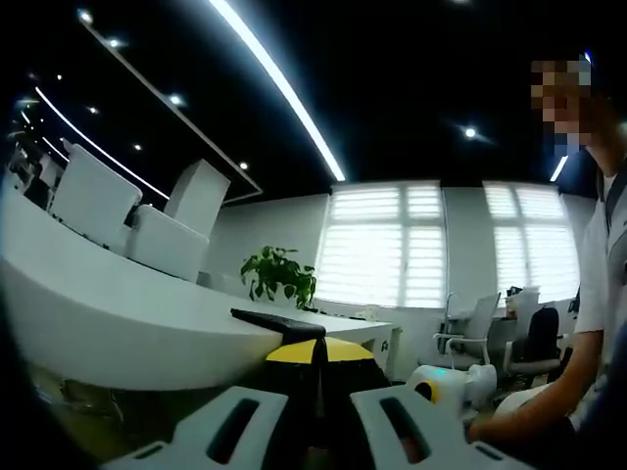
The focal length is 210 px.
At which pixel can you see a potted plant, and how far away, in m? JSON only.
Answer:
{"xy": [281, 276], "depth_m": 1.018}

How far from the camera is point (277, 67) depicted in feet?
4.413

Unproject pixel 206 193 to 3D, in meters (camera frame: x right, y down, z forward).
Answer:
(-1.789, -0.711, 2.851)

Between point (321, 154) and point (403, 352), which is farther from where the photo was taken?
point (321, 154)

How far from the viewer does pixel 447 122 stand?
70.52 inches

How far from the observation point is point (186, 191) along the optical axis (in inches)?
98.94

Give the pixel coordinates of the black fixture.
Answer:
(284,321)

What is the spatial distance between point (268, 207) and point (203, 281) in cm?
197.9

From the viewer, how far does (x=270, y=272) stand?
3.342 feet

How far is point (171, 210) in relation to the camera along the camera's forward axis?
249.9cm

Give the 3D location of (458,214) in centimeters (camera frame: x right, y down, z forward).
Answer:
(178.9, -30.5, 222.0)

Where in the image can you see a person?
[598, 255]

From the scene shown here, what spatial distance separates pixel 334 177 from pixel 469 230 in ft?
6.645

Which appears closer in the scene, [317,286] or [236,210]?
[317,286]

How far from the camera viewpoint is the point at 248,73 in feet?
5.551

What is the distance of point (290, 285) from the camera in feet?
3.325

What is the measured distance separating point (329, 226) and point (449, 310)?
1.959 m

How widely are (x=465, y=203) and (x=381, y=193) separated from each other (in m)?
1.238

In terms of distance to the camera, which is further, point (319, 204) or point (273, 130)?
point (319, 204)

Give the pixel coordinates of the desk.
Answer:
(118, 313)

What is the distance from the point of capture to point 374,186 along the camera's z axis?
296.4cm
